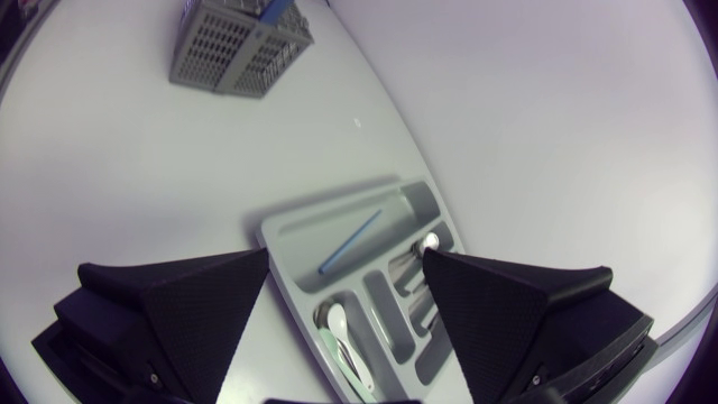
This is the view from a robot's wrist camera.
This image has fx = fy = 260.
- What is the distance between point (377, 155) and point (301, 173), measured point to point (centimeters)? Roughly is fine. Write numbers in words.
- Twenty-two centimetres
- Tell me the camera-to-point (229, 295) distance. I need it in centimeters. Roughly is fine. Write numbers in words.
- Seven centimetres
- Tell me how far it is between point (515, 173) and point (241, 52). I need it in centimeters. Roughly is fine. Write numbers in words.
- Sixty-five centimetres
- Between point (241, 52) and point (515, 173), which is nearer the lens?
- Point (241, 52)
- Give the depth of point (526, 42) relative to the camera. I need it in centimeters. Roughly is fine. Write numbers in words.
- Forty-eight centimetres
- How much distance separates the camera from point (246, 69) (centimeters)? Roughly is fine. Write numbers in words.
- Twenty-seven centimetres
